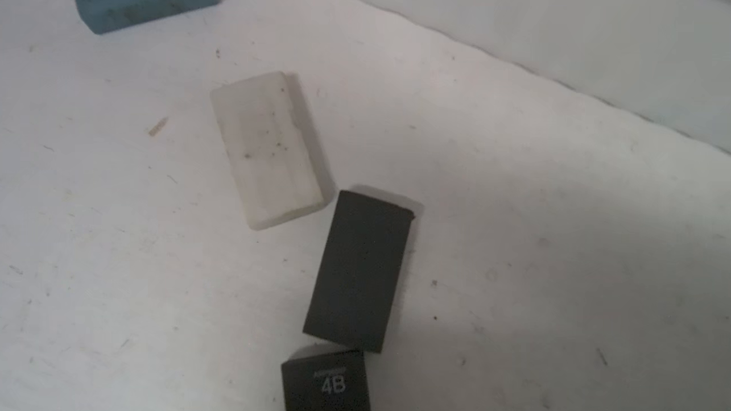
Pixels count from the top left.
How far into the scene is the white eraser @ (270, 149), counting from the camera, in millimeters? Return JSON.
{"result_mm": 123}
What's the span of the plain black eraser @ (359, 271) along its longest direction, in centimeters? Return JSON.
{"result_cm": 4.5}
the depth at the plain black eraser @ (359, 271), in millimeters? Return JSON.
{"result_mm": 120}
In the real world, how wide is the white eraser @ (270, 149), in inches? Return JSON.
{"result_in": 1.0}
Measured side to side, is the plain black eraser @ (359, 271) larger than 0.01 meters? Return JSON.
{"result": true}
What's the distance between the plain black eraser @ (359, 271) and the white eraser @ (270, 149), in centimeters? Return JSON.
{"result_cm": 4.7}
